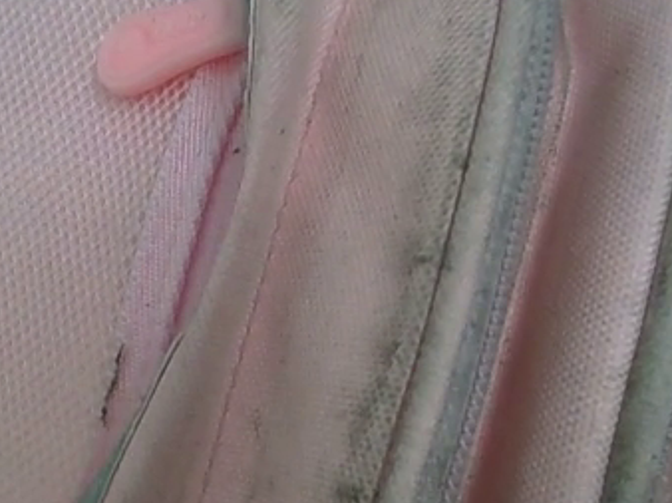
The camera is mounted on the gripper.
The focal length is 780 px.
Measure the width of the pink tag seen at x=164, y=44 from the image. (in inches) 0.4 in
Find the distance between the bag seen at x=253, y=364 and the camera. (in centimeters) 10.7 cm
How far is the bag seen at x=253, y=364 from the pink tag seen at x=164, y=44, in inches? 2.0 in
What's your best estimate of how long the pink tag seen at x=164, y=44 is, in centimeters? 2.4 cm
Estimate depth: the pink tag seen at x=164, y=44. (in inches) 4.6 in
